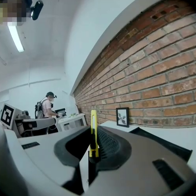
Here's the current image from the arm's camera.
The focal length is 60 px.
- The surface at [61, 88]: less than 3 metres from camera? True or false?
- True.
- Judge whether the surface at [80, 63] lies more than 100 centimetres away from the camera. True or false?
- False.
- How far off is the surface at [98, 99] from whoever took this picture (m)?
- 0.735 metres.
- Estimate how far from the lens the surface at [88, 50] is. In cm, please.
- 45.3 centimetres.
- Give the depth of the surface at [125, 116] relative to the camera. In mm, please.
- 414 millimetres.
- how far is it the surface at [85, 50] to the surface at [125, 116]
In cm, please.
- 73.0 centimetres.
